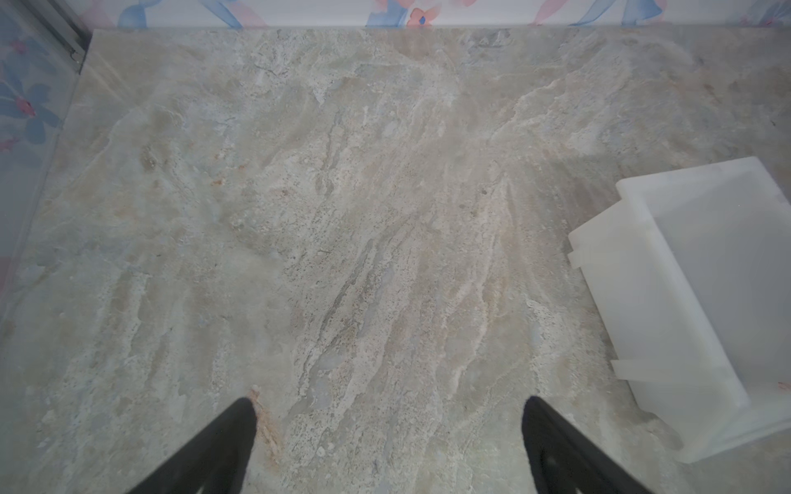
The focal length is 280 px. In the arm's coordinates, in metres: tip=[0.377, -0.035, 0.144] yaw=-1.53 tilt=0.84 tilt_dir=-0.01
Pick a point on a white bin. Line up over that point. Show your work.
White bin: at (707, 376)
Going straight down, the gripper lands at: (382, 382)
Offset right in the image ~ 0.190 m
Offset up in the image ~ 0.004 m
Image right, in the arm's axes = (cos(yaw), sin(yaw)) = (cos(-1.53), sin(-1.53)) = (0.041, -0.999)
Image up, in the arm's axes = (-sin(yaw), cos(yaw)) = (0.999, 0.041)
Move = offset right * image right + offset up * image up = 0.190 * (0.041, -0.999) + 0.004 * (0.999, 0.041) = (0.012, -0.190) m
Goal = tip + move = (0.377, -0.035) + (0.012, -0.190) = (0.389, -0.225) m
Length of the move = sqrt(0.012**2 + (-0.190)**2) = 0.190 m
Lined up already (within 0.02 m)? 0.190 >= 0.02, so no
